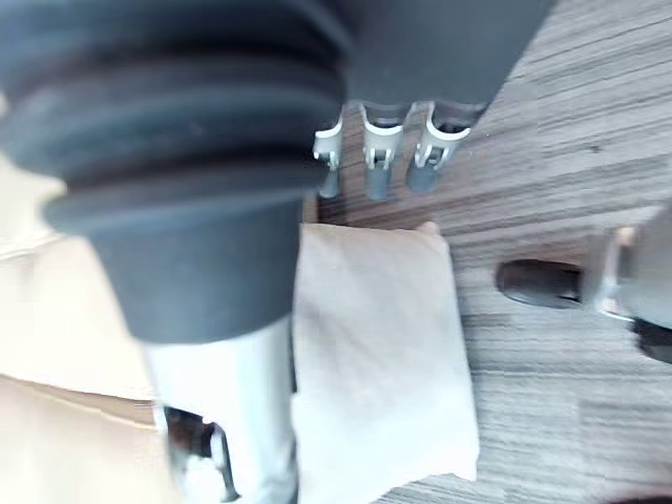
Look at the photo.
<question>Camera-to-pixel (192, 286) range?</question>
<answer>Approximately 5.5 cm.</answer>
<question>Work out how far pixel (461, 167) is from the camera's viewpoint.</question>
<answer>Approximately 60.0 cm.</answer>
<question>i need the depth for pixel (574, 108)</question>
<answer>Approximately 50.4 cm.</answer>
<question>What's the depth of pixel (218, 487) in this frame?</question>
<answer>Approximately 7.2 cm.</answer>
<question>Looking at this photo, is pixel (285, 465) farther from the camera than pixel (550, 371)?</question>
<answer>No.</answer>
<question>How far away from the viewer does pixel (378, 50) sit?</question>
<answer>Approximately 6.8 cm.</answer>
